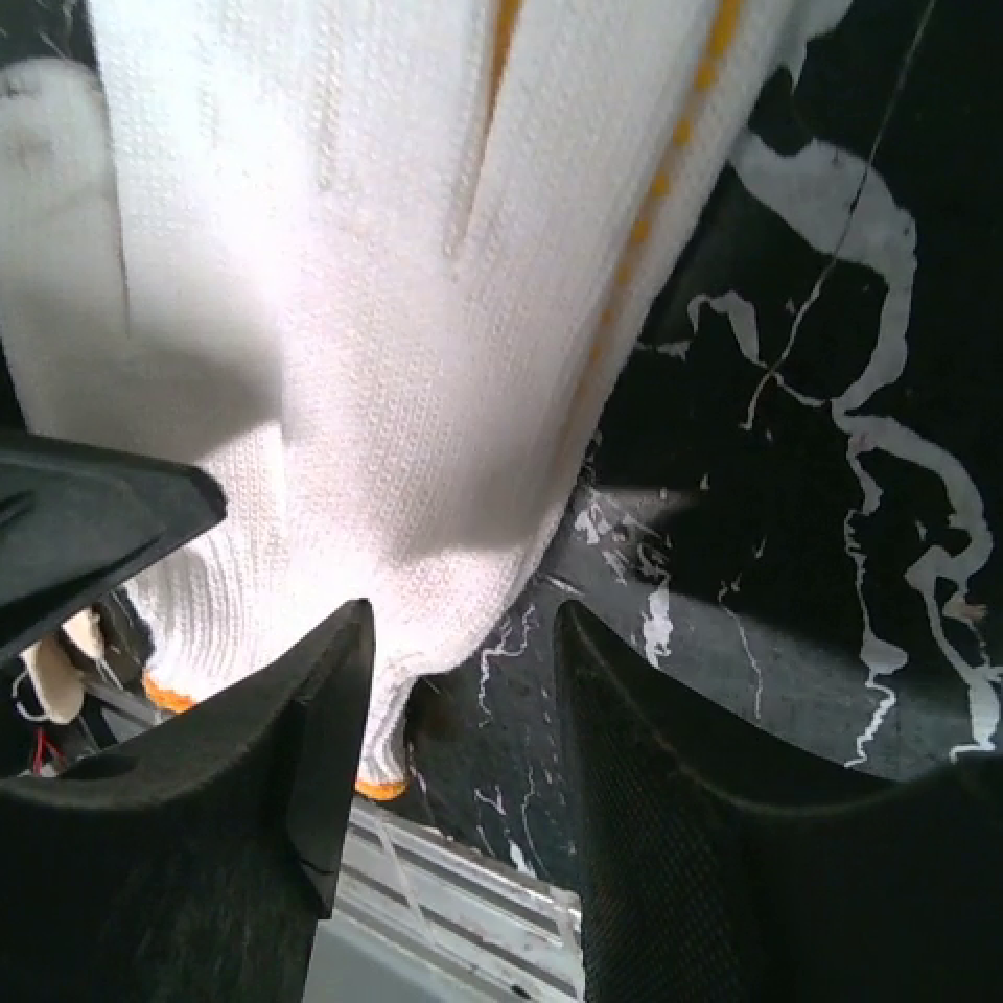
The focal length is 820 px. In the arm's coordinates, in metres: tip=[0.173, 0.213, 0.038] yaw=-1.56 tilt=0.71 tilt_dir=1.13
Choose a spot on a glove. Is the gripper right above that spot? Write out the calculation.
Glove: pixel (372, 314)
Going straight down, the gripper lands at: (515, 575)
Error right in the image ≈ -0.027 m
Error up in the image ≈ 0.048 m
Image right, in the arm's axes = (cos(yaw), sin(yaw)) = (cos(-1.56), sin(-1.56)) = (0.011, -1.000)
Image up, in the arm's axes = (-sin(yaw), cos(yaw)) = (1.000, 0.011)
Move = error right × image right + error up × image up = -0.027 × (0.011, -1.000) + 0.048 × (1.000, 0.011) = (0.048, 0.028) m
New position = tip + move = (0.173, 0.213) + (0.048, 0.028) = (0.221, 0.241) m
Distance to move = √(0.048² + 0.028²) = 0.056 m
Lined up (within 0.02 m)? 0.056 ≥ 0.02, so no
